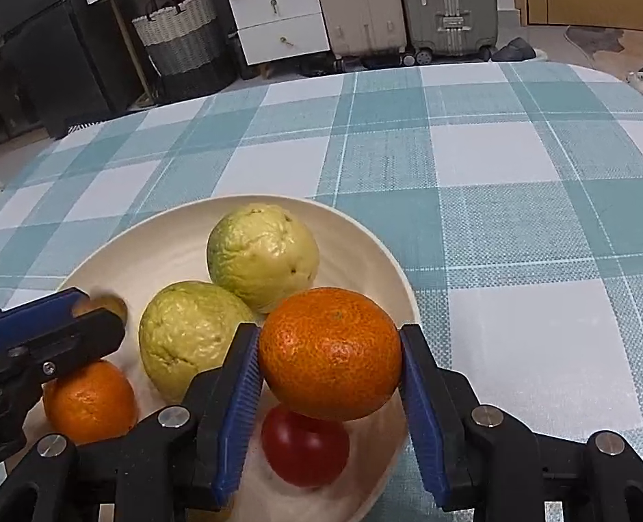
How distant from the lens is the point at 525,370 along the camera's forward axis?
5.86 inches

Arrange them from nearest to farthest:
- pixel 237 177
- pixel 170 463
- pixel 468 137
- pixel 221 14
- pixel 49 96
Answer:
pixel 170 463, pixel 468 137, pixel 237 177, pixel 221 14, pixel 49 96

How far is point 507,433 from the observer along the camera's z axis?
0.234ft

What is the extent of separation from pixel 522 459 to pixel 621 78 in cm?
168.9

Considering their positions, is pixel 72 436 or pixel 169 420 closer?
pixel 169 420

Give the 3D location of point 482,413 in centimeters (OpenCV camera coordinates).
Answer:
(3.3, 3.2, 7.8)

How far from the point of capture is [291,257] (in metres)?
0.166

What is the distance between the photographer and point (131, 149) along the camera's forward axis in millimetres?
377

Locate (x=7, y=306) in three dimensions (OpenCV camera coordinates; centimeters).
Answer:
(-23.6, 3.8, 25.0)

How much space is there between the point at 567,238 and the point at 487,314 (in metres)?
0.066

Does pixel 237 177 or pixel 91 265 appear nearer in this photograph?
pixel 91 265

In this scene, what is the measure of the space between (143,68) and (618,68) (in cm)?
211.6

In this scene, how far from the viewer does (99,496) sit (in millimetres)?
65

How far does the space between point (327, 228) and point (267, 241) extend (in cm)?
4.3

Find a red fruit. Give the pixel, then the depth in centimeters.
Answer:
(306, 450), 12.1 centimeters

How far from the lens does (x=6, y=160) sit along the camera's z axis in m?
2.005

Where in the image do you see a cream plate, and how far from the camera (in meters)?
(364, 254), 0.182 meters

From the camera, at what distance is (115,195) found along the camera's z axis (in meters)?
0.318

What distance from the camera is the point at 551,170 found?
0.737 ft
